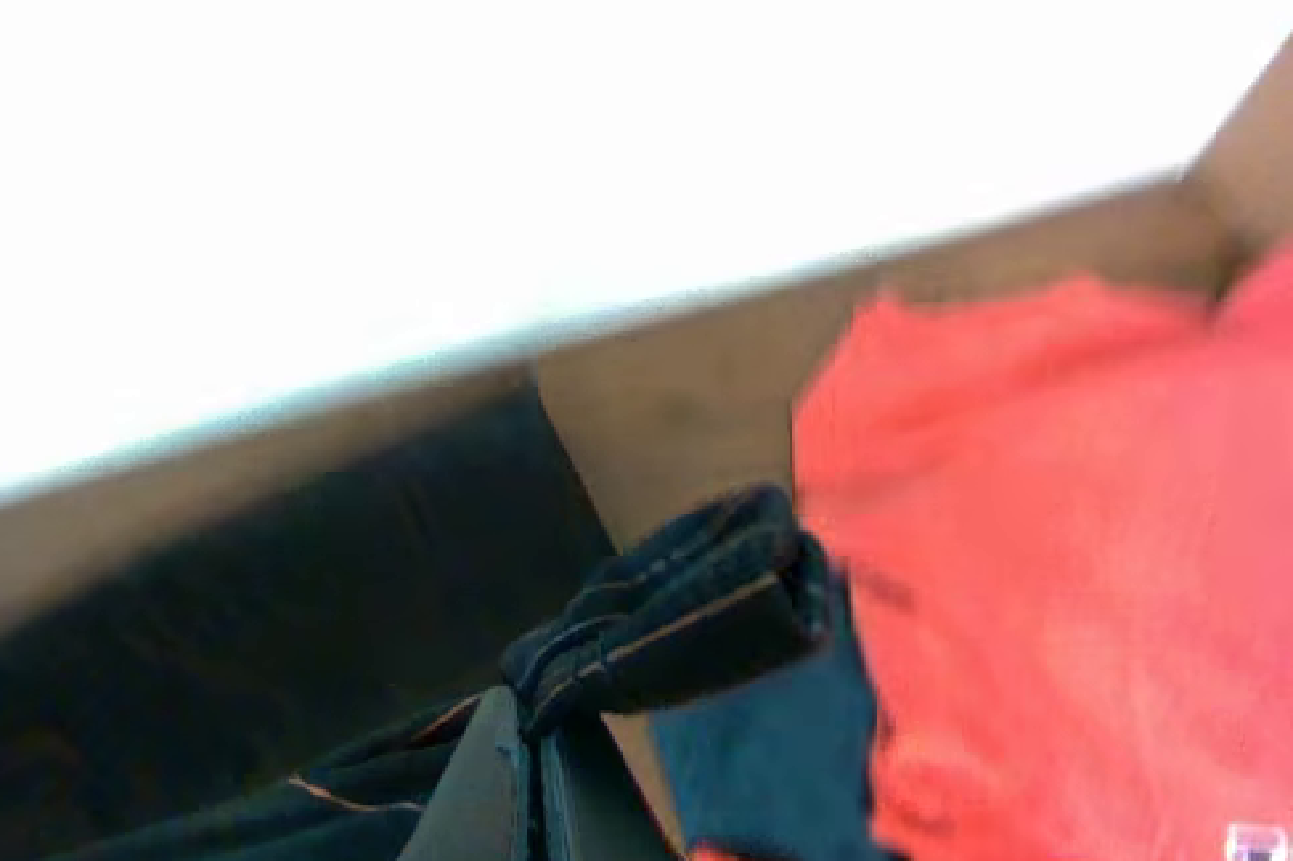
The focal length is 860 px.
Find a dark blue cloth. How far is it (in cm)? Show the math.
Pixel: (764, 743)
Endpoints: (674, 793), (869, 741)
Apparent size = sqrt((869 - 674)^2 + (793 - 741)^2) = 202 px
Actual size: about 9.2 cm
Depth = focal length * actual size / apparent size = 860 * 9.2 / 202 = 39.2 cm
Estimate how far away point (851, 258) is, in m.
0.542
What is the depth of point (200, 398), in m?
0.499
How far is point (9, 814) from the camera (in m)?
0.438
